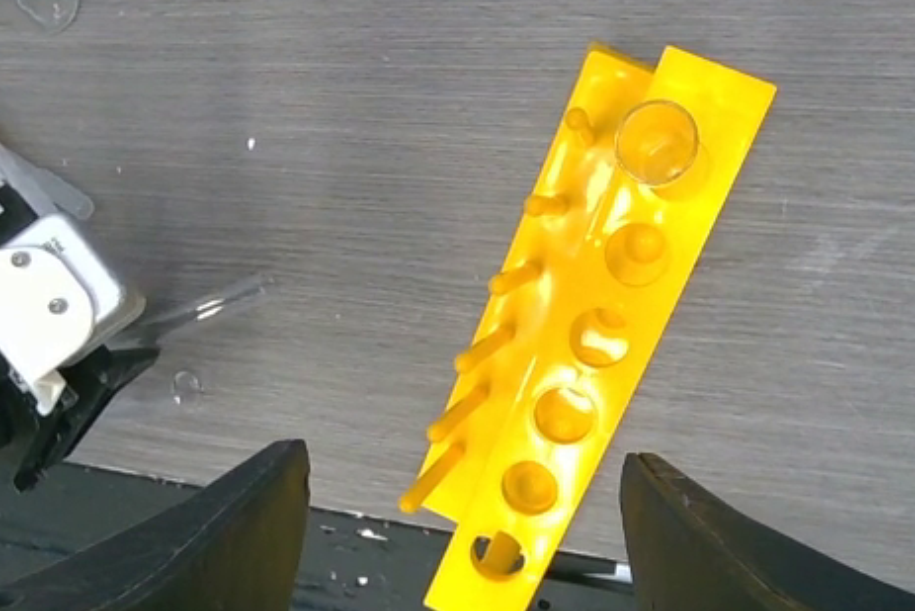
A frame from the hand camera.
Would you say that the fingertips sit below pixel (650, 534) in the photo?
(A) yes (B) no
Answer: (B) no
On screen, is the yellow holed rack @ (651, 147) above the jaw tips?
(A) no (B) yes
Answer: (B) yes
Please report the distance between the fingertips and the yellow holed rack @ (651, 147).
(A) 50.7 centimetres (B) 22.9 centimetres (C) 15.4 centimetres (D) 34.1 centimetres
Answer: (C) 15.4 centimetres
